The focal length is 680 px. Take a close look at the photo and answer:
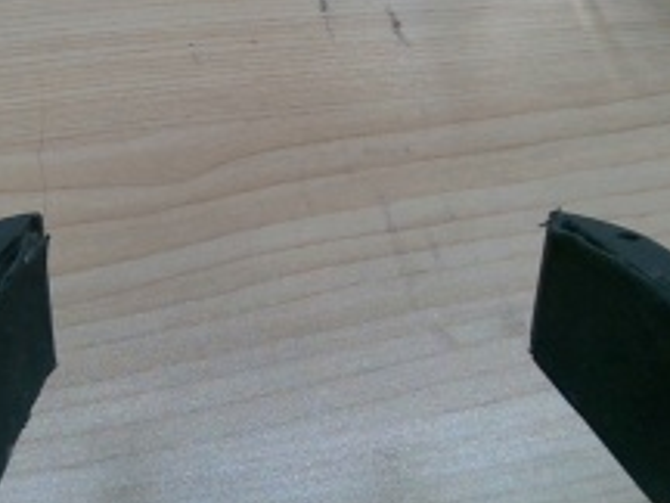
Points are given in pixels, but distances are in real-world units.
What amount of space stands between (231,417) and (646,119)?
14.2 centimetres

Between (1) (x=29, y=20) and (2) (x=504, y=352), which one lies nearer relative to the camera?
(2) (x=504, y=352)

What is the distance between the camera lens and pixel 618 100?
20.3 cm

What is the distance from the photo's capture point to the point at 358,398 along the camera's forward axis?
0.483 feet

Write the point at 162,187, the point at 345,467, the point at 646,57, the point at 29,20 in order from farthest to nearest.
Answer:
the point at 646,57 → the point at 29,20 → the point at 162,187 → the point at 345,467

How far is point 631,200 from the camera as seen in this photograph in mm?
185

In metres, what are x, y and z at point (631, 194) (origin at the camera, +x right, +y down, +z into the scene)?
(0.074, -0.015, 0.186)

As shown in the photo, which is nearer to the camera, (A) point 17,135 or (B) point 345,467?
(B) point 345,467

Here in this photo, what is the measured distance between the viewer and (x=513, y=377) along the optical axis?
0.155 meters

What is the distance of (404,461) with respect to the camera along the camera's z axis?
14.2 centimetres

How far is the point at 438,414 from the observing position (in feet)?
0.485

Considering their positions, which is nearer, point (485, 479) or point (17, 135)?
point (485, 479)

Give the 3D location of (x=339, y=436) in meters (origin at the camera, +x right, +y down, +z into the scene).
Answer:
(0.000, 0.038, 0.142)

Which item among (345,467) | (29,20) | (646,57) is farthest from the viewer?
(646,57)

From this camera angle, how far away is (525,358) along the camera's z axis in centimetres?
15.7

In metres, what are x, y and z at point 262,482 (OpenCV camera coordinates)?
(-0.015, 0.046, 0.135)

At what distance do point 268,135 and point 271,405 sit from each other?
2.91 inches

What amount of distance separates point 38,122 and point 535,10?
0.156 metres

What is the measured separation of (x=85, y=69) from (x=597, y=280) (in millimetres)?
150

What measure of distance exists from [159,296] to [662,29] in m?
0.175

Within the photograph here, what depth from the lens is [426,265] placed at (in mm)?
166

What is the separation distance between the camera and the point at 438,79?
0.200 meters

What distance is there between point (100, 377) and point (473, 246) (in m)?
0.093
